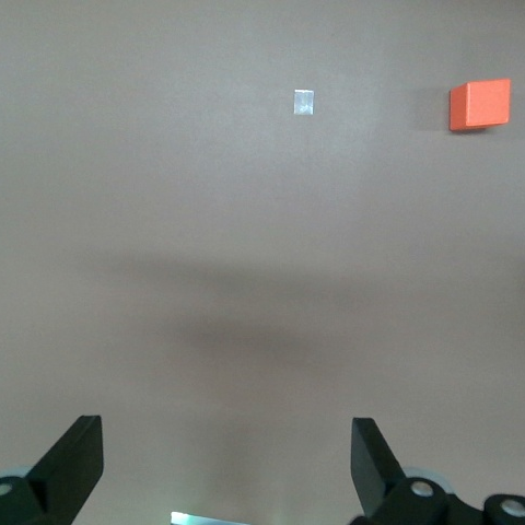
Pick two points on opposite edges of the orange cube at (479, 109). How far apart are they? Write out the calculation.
Physical size ~ 5.3 cm
Opposite edges: (478, 81), (481, 128)
Size in the image = sqrt((481 - 478)**2 + (128 - 81)**2) = 47 px
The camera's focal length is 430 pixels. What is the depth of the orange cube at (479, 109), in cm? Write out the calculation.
Distance = focal length * physical size / size in the image = 430 * 5.3 / 47 = 48.5 cm
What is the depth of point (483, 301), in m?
0.591
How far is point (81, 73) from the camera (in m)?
0.550
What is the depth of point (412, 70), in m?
0.533
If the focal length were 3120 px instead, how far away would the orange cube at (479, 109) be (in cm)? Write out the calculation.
Distance = focal length * physical size / size in the image = 3120 * 5.3 / 47 = 351.8 cm
